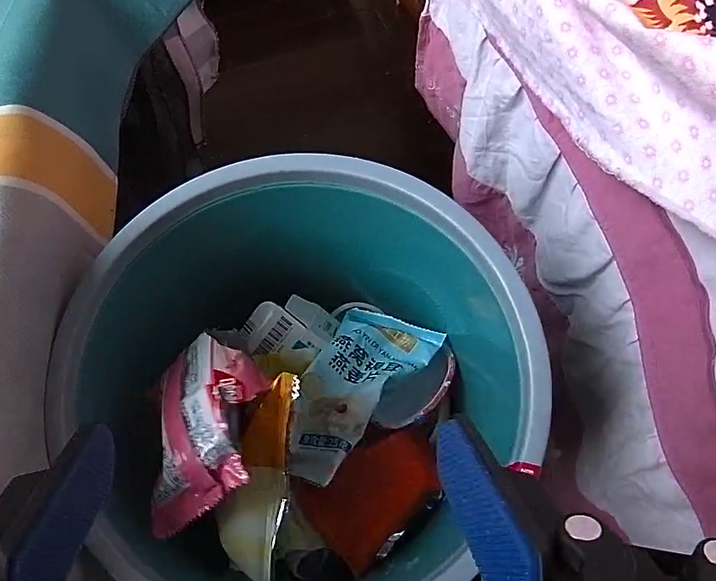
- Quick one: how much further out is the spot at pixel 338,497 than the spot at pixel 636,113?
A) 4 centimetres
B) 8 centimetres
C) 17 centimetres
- B) 8 centimetres
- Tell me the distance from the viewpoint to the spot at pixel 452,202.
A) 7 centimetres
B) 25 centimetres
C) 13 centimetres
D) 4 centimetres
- B) 25 centimetres
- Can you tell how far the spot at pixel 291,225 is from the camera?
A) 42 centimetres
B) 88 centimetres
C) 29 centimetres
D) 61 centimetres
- C) 29 centimetres
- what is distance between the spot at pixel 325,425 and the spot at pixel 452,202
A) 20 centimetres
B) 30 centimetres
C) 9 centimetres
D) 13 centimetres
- D) 13 centimetres
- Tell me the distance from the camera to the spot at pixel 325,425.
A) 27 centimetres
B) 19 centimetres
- A) 27 centimetres
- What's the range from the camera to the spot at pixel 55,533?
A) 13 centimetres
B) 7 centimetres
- B) 7 centimetres
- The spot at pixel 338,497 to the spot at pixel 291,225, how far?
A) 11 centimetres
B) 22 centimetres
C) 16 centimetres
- C) 16 centimetres
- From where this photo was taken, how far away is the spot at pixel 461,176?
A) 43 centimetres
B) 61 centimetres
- A) 43 centimetres
